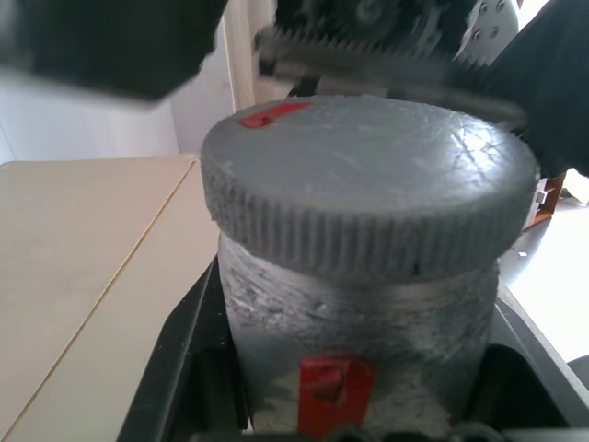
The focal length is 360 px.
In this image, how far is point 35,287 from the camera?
377 mm

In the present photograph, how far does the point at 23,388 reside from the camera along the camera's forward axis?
0.270 meters

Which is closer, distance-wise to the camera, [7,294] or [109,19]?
[109,19]

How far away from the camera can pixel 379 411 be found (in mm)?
60

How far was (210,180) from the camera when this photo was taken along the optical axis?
59 millimetres

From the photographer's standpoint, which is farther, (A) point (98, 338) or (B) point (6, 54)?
(A) point (98, 338)

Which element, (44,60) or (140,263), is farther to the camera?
(140,263)

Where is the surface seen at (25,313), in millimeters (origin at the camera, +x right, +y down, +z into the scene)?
(-262, 89, 342)

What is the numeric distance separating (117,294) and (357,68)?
1.165 feet

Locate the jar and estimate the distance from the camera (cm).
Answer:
[354,342], 5.5 cm

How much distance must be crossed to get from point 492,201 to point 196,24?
0.268ft

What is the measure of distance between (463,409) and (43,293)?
42.3 centimetres

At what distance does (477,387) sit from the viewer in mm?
66

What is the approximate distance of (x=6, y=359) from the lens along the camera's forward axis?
11.62 inches

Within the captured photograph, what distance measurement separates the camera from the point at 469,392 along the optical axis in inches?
2.55

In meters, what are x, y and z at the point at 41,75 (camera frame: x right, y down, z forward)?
(-0.051, -0.030, 0.071)

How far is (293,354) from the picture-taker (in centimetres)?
5.7
